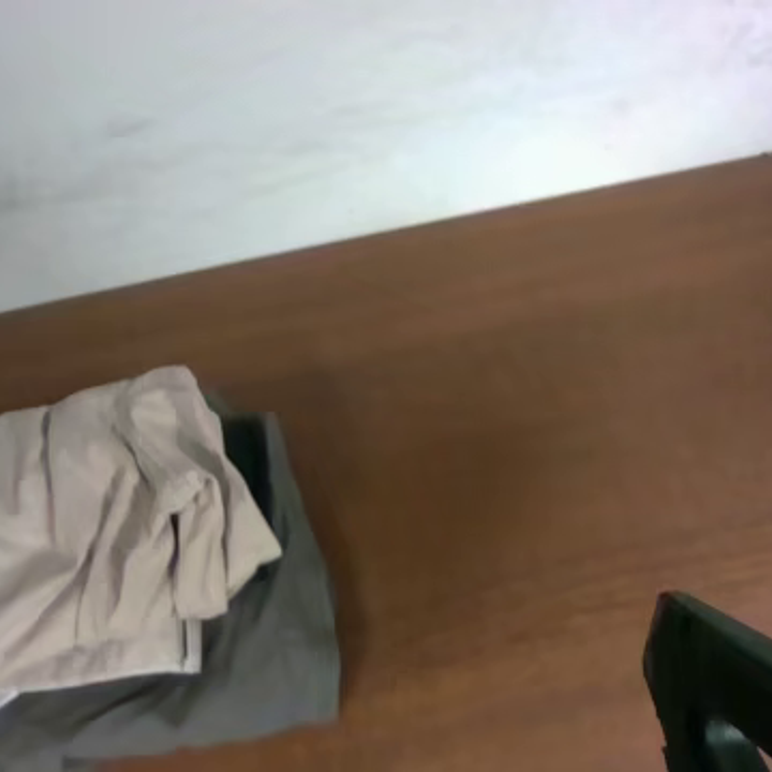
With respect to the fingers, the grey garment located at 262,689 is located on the left.
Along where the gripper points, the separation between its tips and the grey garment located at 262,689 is 22.7 centimeters.
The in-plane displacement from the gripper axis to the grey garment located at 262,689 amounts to 3.2 centimeters to the left and 27.8 centimeters down.
